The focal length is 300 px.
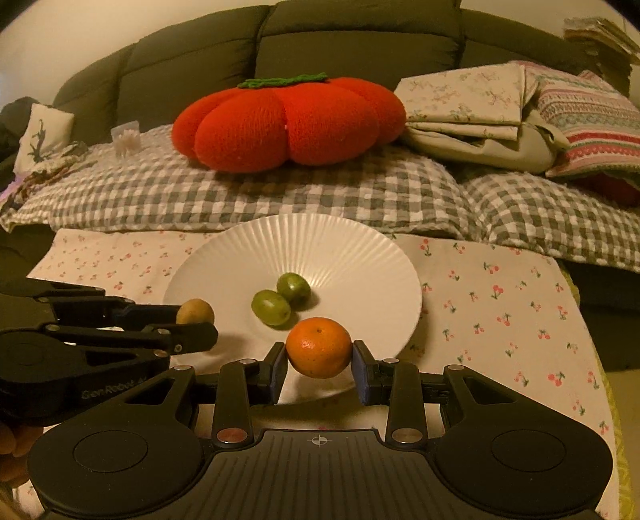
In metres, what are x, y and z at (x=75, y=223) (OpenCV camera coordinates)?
(-0.443, -0.097, 0.397)

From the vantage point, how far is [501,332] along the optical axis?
224mm

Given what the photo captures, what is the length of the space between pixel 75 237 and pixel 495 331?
1.990 ft

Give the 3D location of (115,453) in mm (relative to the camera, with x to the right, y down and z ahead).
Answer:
(-42, 36, 42)

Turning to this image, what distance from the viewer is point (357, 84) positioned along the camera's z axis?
0.363 m

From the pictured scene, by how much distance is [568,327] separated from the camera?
0.676ft

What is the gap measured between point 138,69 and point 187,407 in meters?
1.200

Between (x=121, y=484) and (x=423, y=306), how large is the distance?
0.257 meters

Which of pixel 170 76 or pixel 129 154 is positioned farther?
pixel 170 76

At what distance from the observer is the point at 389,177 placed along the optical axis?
1.193 feet

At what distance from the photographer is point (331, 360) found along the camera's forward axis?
124mm

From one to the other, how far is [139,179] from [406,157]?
16.52 inches

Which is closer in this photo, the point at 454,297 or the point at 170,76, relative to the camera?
the point at 454,297

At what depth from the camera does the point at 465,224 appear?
308 millimetres

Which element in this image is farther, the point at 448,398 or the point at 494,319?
the point at 494,319

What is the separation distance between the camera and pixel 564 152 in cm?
32.8

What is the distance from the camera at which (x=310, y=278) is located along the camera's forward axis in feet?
0.926

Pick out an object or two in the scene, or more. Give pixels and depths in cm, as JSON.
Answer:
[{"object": "red pumpkin-shaped cushion", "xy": [288, 120], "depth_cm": 31.1}, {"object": "orange", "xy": [318, 347], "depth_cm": 12.5}, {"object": "white ribbed plate", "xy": [360, 256], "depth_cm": 27.3}]
